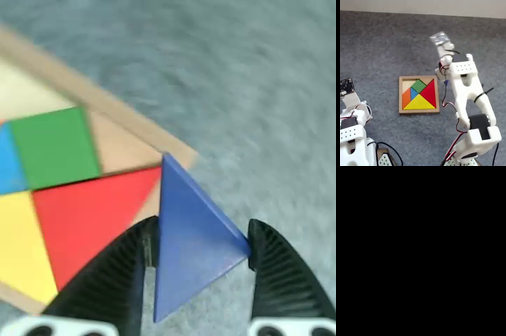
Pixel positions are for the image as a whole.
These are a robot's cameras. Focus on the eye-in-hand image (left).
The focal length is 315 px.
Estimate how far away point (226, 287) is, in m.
0.186
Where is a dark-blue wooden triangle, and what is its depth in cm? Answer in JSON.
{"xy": [184, 218], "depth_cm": 11.7}
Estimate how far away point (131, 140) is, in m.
0.160
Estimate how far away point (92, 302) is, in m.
0.082
